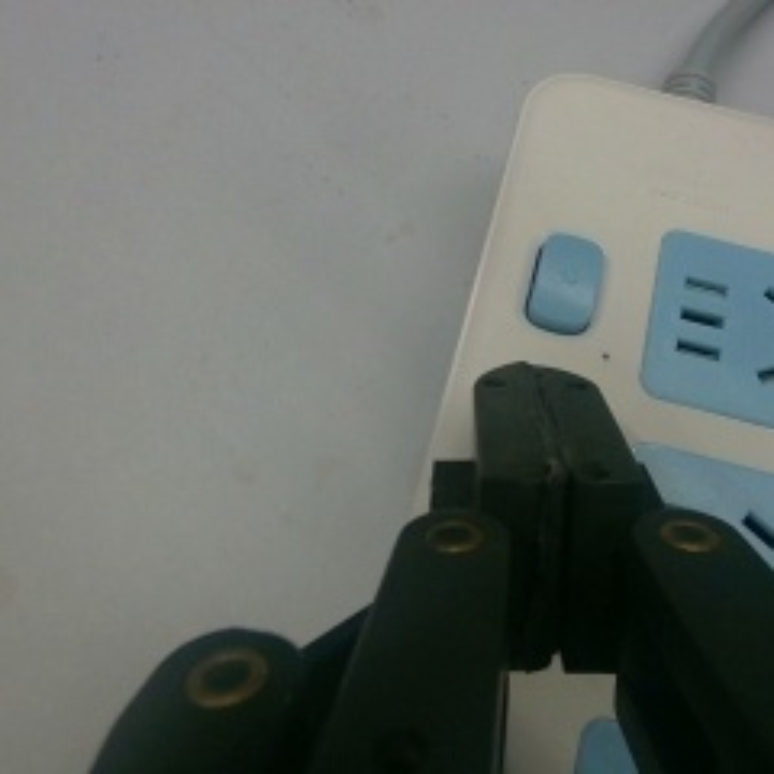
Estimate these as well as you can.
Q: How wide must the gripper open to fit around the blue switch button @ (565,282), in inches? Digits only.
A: 0.4
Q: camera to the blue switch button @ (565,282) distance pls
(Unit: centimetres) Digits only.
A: 12.2
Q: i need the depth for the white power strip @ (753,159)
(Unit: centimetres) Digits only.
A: 13.7
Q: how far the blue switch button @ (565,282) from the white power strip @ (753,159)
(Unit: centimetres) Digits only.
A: 4.9
